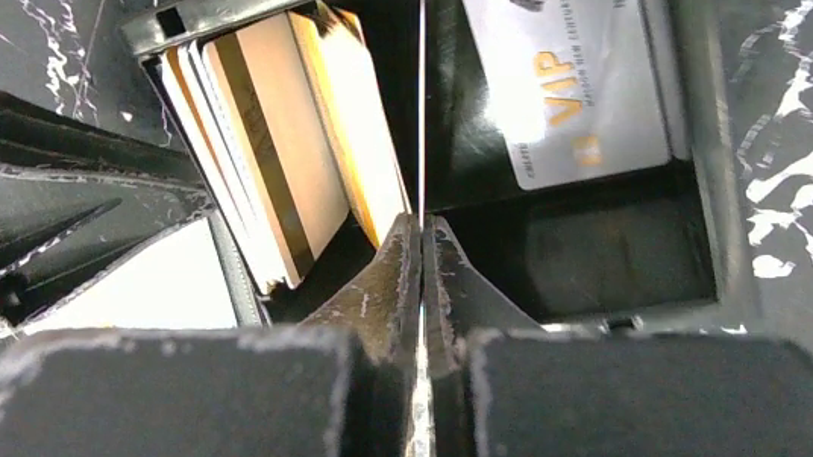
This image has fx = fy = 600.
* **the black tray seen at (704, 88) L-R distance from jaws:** 0.063 metres to the right
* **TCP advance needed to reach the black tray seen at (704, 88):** 0.014 metres
